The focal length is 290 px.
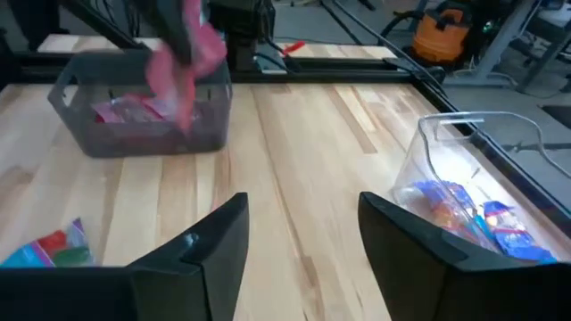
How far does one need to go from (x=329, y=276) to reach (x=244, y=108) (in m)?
0.297

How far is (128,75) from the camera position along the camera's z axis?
1.350 ft

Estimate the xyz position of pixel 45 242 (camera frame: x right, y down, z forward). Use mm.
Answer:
(-217, 76, 260)

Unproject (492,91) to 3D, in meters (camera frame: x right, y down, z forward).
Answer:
(2.008, -0.656, 2.778)

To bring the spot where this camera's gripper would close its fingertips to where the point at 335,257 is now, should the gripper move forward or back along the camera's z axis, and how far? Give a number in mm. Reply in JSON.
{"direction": "forward", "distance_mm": 194}

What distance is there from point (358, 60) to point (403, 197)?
371 mm

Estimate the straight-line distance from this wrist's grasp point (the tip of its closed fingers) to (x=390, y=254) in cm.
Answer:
3.4

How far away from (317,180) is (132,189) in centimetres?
22.2

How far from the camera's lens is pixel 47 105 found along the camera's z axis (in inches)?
16.35

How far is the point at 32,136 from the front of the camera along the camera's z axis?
0.367m

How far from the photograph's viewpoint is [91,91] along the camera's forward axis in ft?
1.299

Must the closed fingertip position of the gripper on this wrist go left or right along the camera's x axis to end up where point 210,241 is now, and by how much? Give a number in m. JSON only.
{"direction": "left", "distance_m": 0.028}

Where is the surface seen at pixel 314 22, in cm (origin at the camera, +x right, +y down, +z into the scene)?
(34.0, -156.1, 330.5)

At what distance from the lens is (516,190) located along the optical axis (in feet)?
1.364

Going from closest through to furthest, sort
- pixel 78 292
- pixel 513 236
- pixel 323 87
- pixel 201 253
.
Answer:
pixel 78 292 < pixel 201 253 < pixel 513 236 < pixel 323 87

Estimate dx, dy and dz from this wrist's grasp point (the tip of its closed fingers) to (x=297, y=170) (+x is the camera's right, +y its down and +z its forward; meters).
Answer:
(0.006, -0.003, 0.278)

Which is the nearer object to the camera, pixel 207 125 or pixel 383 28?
pixel 207 125

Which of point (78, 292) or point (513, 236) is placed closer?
point (78, 292)

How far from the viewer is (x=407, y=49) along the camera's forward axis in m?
2.926

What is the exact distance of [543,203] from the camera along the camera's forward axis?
1.273ft

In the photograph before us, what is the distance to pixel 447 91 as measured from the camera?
2637 millimetres

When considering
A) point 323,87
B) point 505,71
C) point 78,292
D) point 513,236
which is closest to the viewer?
point 78,292

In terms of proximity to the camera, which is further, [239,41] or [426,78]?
[426,78]

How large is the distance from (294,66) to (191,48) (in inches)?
16.18

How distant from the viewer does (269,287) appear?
0.888 ft

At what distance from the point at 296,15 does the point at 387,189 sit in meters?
3.486

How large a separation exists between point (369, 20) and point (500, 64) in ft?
4.925
